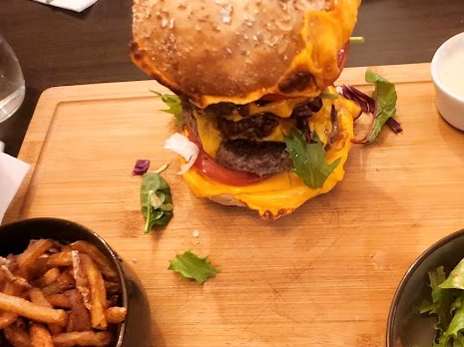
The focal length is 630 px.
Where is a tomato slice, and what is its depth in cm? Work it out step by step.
Pixel: (219, 170)
Endpoints: (184, 133), (248, 184)
Size in the image = √((248 − 184)² + (184 − 133)²) = 82 px
Real size ≈ 4.7 cm
Distance = focal length × real size / size in the image = 630 × 4.7 / 82 = 36.1 cm
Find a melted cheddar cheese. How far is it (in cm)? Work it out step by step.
Pixel: (281, 182)
Endpoints: (196, 194), (351, 145)
Size in the image = √((351 − 196)² + (194 − 145)²) = 163 px
Real size ≈ 9.2 cm
Distance = focal length × real size / size in the image = 630 × 9.2 / 163 = 35.6 cm
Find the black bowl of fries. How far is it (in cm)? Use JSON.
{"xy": [15, 346], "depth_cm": 27.0}
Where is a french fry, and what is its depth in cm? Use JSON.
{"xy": [6, 304], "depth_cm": 26.4}
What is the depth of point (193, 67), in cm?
29.9
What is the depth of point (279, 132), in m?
0.34
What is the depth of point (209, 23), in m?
0.29
